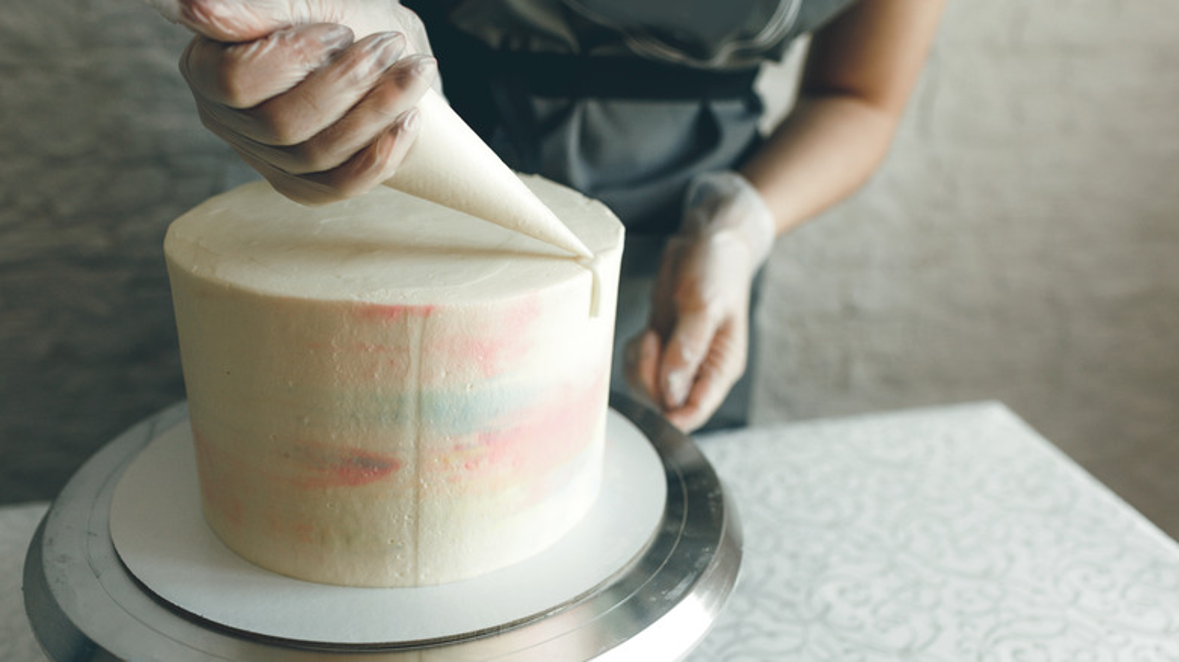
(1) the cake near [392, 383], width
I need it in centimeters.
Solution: 17.6 centimeters
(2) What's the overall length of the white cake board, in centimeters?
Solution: 22.5 centimeters
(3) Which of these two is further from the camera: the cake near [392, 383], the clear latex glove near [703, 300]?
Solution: the clear latex glove
